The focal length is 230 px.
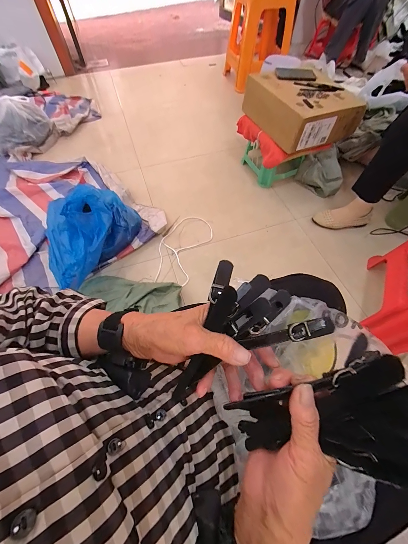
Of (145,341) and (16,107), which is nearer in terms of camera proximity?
(145,341)

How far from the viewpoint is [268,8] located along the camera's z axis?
143.3cm

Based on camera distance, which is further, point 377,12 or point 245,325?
point 377,12

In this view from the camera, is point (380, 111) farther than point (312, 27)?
No

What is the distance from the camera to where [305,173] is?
3.647ft

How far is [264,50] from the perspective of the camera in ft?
5.697

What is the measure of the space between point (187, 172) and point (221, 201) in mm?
244

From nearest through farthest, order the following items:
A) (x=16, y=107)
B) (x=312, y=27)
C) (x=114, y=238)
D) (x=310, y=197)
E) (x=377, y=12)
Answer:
(x=114, y=238)
(x=310, y=197)
(x=16, y=107)
(x=377, y=12)
(x=312, y=27)

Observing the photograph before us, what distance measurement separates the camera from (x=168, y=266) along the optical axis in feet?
3.009

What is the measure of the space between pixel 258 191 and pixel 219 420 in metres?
1.071

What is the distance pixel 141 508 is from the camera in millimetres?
171

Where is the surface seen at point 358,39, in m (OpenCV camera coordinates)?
(1.184, -1.777, 1.744)

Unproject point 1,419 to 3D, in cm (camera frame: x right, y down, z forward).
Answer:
(-12.9, 9.4, 14.5)

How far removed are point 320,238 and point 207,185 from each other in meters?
0.593

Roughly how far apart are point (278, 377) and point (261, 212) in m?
0.969

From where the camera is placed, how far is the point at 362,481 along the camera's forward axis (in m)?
0.230

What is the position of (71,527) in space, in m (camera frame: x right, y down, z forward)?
(-0.075, 0.144, 0.128)

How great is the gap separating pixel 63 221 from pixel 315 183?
111.3 centimetres

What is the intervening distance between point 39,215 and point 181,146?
0.942 meters

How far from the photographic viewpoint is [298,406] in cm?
19.0

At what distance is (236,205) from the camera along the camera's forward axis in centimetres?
110.4

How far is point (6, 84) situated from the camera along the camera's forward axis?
5.921 ft

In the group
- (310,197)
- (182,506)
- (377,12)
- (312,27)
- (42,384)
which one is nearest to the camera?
(42,384)
